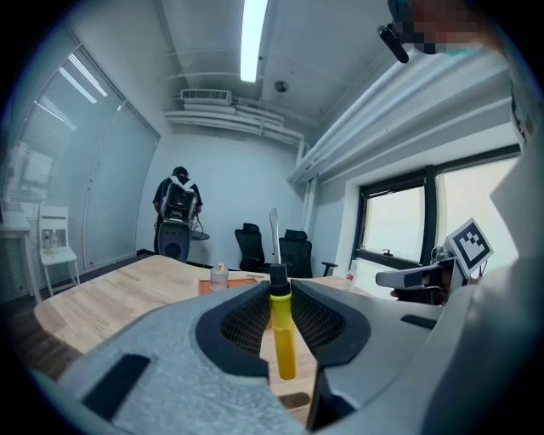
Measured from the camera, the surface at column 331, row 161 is 1.46 m away.
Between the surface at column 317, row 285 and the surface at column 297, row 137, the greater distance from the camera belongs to the surface at column 297, row 137.
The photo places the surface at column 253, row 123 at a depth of 1.88 m.
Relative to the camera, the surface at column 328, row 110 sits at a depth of 1.84 m.
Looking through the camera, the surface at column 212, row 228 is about 2.11 m away.
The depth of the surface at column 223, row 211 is 2.16 m.
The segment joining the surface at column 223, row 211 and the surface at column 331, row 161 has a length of 1.86 m.
